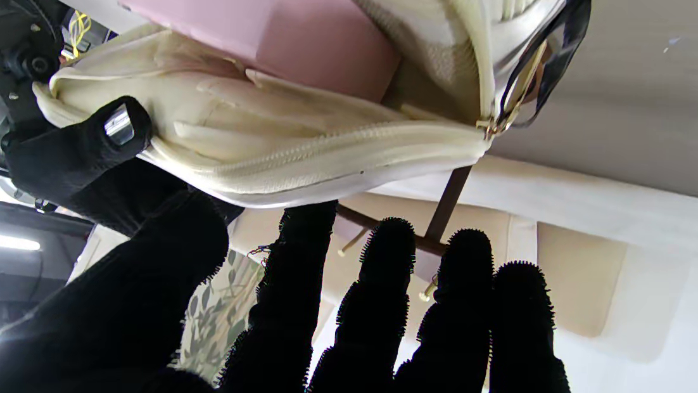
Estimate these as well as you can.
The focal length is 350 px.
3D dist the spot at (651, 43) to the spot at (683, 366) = 34 centimeters
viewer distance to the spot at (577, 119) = 34 centimeters
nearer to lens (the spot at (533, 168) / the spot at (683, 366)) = the spot at (683, 366)
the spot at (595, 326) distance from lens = 39 centimeters
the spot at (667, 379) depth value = 36 centimeters
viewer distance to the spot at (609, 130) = 33 centimeters
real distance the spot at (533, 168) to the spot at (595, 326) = 21 centimeters
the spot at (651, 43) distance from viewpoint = 21 centimeters
